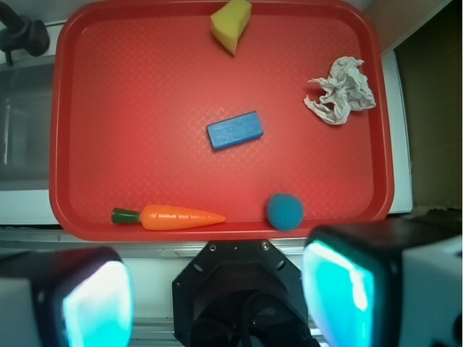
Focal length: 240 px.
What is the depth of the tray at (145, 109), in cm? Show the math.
Actual span ≈ 39.6 cm
Opposite edges: (52, 120), (387, 120)
Apparent span = 387 − 52 = 335 px
Distance = focal length × actual span / apparent span = 240 × 39.6 / 335 = 28.4 cm
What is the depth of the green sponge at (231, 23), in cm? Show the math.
Actual span ≈ 4.3 cm
Opposite edges: (211, 15), (244, 29)
Apparent span = √((244 − 211)² + (29 − 15)²) = 36 px
Distance = focal length × actual span / apparent span = 240 × 4.3 / 36 = 28.7 cm
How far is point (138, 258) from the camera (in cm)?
27.7
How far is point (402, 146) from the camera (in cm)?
30.2
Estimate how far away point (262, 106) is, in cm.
29.1
